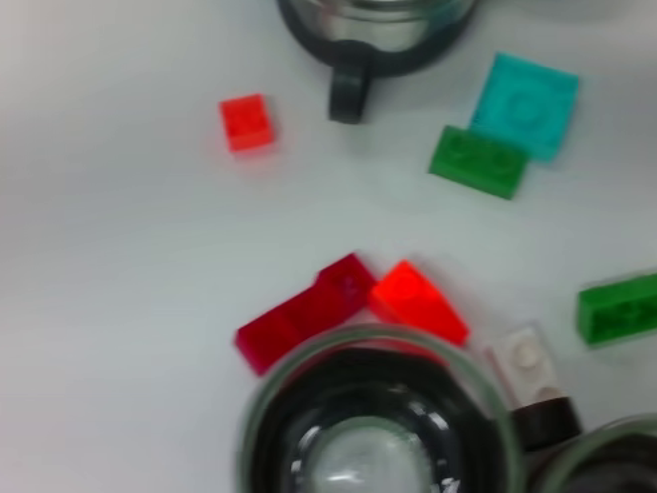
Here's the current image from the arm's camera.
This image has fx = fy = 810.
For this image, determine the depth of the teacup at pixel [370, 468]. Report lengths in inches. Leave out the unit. 9.9
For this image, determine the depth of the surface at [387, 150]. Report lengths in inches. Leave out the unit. 11.8
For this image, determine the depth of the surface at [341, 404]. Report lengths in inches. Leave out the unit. 9.9
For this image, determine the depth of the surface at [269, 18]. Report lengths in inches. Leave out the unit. 12.6
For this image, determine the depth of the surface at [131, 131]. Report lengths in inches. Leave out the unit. 11.8
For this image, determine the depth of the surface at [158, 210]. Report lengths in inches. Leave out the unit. 11.4
